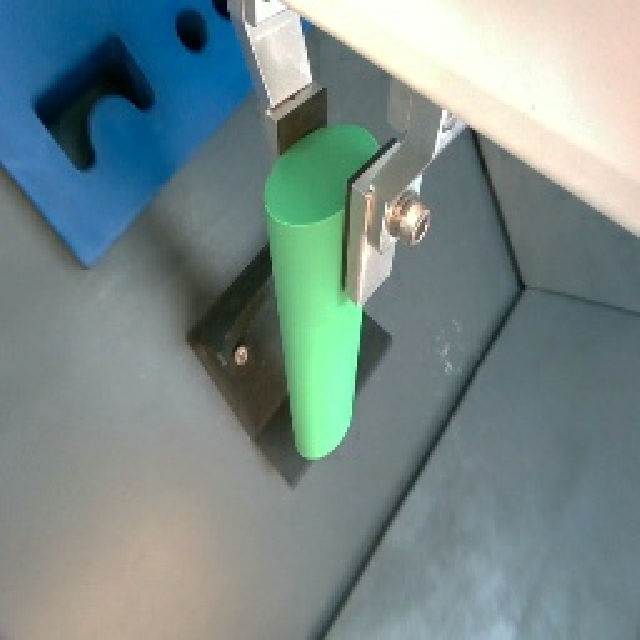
which is nearer, the spot at (371, 326) or the spot at (66, 586) spot at (66, 586)
The spot at (76, 433) is how far from the camera in centimeters? Digits only. 23.8
Is it more than 30 centimeters from the camera to the spot at (498, 553)? Reply YES or NO. YES
Which one is closer up, the spot at (581, 203) or the spot at (471, 578)? spot at (471, 578)
How far is the spot at (76, 433) to the spot at (66, 586) in centimeters? Digits only. 7.2
